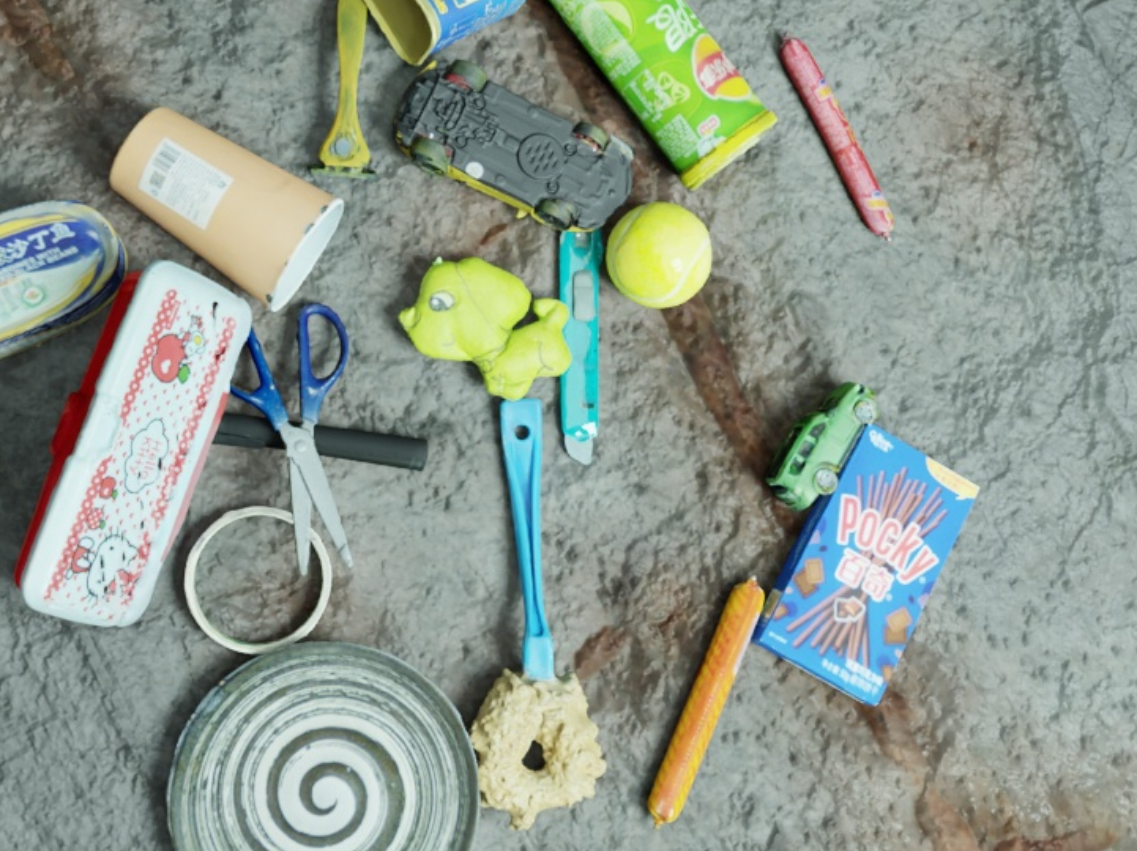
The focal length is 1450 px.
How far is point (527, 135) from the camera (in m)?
0.884
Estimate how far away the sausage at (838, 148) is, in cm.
95.2
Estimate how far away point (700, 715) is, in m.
0.875
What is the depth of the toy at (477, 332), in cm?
89.1
